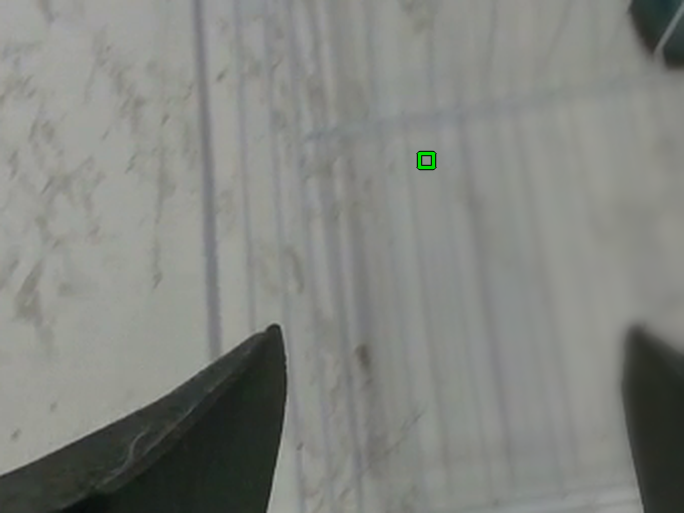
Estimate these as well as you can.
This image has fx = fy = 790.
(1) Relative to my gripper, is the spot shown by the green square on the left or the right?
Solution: left
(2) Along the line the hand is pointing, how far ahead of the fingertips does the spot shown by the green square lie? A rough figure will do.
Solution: about 0.23 m
